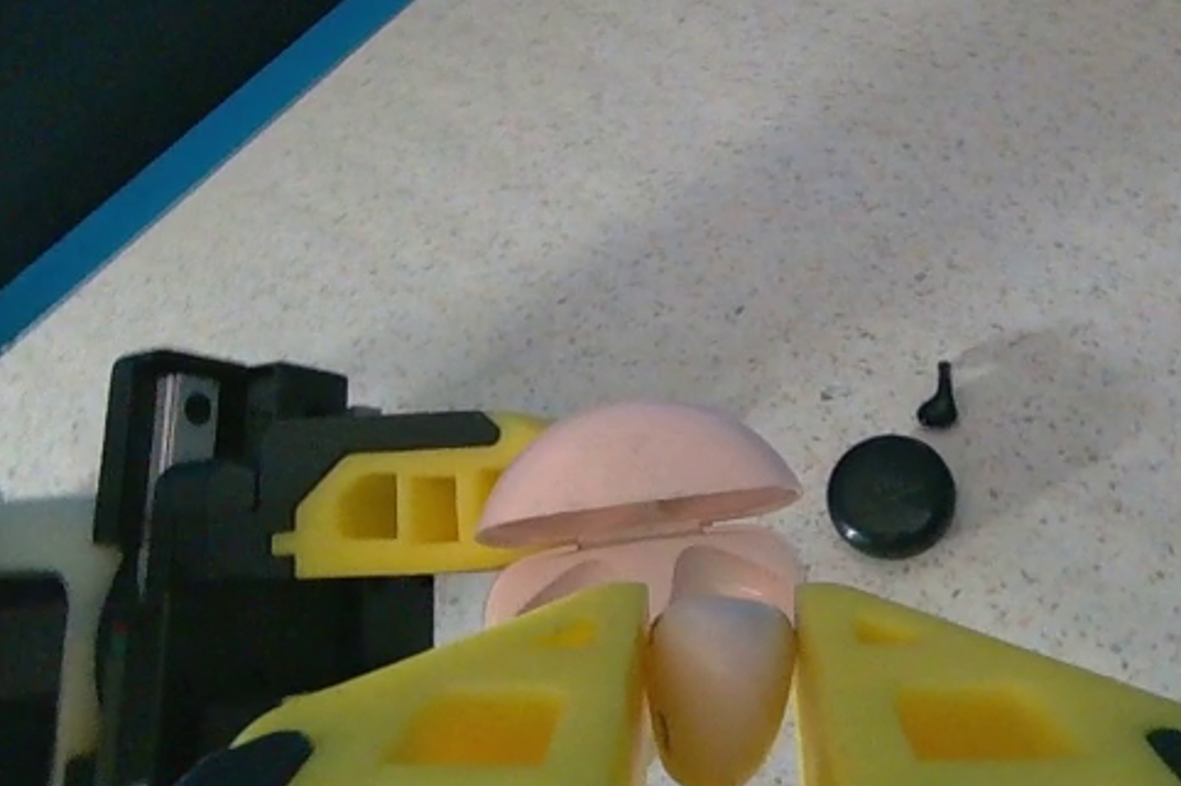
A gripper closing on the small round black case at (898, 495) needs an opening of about 0.048 metres.
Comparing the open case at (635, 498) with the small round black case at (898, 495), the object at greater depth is the small round black case.
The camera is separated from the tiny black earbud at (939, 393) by 0.393 metres.
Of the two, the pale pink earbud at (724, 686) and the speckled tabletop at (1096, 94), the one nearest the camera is the pale pink earbud.
